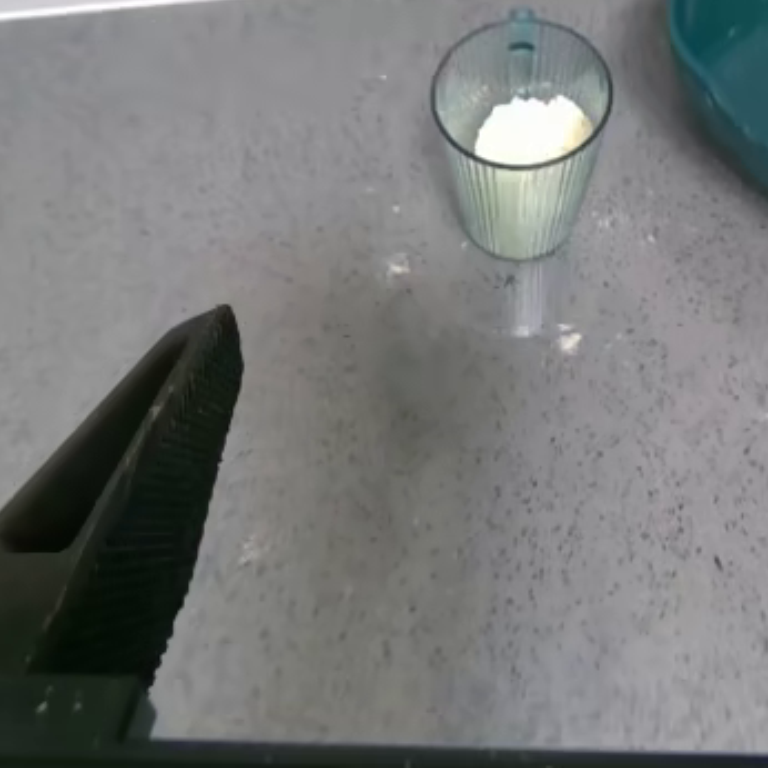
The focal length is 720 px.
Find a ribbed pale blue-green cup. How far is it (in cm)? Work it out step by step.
Location: (524, 58)
Edge pixels: (474, 239), (547, 23)
Size in pixels = √((547 - 474)² + (239 - 23)²) = 228 px
Real size ≈ 11.4 cm
Distance = focal length · real size / size in pixels = 720 · 11.4 / 228 = 36.0 cm
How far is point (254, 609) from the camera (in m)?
0.372
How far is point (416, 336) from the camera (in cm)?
41.4
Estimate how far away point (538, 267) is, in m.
0.421
